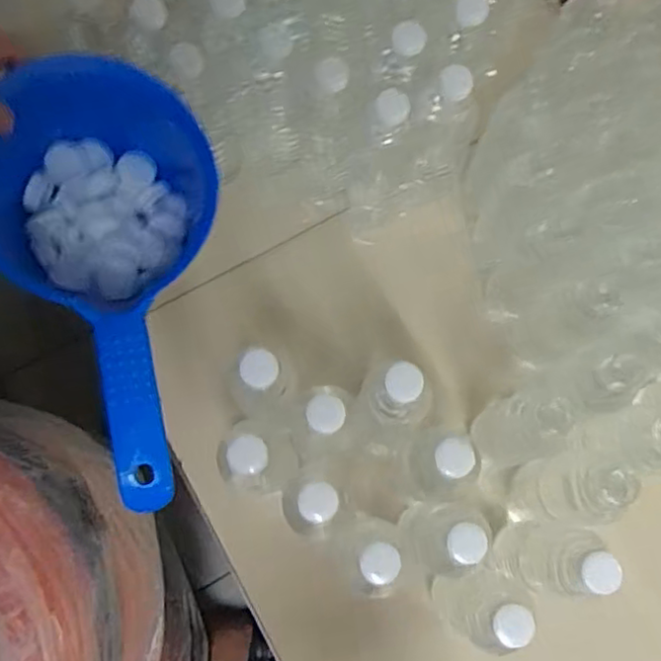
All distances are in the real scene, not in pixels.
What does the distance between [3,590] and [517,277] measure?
494 mm

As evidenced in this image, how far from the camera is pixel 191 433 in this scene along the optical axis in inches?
25.48

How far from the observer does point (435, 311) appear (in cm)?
68.8

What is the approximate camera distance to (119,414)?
0.385 metres

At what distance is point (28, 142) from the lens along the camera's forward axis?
43.6 cm

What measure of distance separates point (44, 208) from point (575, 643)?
82.5 cm

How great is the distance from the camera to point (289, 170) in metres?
0.665

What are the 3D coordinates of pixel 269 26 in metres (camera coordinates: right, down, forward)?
(-0.051, -0.255, 0.553)

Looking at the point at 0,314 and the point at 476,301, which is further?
the point at 0,314

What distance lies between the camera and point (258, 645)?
4.270 feet

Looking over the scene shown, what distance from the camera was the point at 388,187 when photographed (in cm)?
66.3

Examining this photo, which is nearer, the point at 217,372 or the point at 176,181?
the point at 176,181

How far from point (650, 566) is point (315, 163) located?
26.05 inches

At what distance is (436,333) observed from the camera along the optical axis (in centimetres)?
69.2

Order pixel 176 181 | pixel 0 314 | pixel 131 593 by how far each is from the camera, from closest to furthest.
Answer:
1. pixel 131 593
2. pixel 176 181
3. pixel 0 314

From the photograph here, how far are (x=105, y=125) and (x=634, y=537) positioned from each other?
810 mm

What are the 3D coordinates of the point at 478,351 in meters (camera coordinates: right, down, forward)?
(0.152, 0.021, 0.668)

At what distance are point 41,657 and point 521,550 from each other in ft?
1.211

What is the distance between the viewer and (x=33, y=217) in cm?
46.0

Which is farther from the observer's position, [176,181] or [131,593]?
[176,181]

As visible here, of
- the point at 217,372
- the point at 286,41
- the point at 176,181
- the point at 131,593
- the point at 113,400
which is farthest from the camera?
the point at 217,372

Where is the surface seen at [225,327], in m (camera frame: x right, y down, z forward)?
(-0.107, -0.003, 0.665)

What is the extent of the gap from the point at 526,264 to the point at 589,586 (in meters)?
0.302
